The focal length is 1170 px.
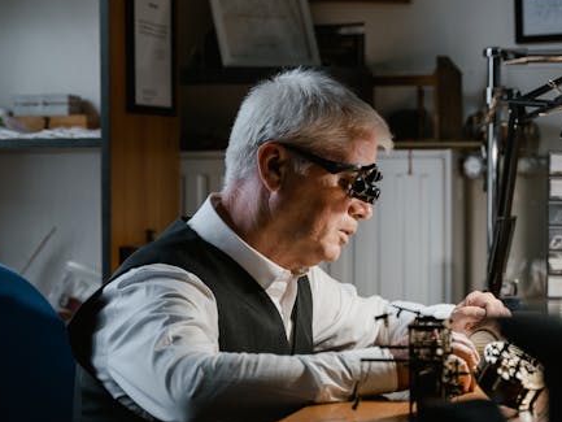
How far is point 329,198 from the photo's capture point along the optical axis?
229 centimetres

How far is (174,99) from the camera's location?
12.3 feet

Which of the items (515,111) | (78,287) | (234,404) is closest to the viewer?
(234,404)

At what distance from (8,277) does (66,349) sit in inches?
7.8

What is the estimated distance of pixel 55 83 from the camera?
3805mm

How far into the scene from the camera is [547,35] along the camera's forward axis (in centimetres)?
376

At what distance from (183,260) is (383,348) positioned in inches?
15.7

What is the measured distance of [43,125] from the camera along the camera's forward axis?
3.57m

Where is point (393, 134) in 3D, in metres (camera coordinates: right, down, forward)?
(0.37, -0.25, 3.82)

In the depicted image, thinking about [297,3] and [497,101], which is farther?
[297,3]

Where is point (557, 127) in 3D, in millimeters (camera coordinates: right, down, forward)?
(893, -268, 3759)

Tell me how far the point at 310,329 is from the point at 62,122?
1.34 metres

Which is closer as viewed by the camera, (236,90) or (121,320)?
(121,320)

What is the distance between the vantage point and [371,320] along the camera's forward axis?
2.72m

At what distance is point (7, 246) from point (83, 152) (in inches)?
15.7

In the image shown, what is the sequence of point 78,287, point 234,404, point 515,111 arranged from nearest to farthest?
point 234,404
point 515,111
point 78,287

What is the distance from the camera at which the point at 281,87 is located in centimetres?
232

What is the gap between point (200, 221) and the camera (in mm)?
2267

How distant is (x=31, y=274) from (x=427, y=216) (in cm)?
130

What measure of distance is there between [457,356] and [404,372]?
99 mm

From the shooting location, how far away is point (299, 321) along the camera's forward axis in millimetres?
2454

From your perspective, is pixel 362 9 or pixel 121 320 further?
pixel 362 9

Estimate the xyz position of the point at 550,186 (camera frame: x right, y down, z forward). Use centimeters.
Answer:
(81, -7, 351)
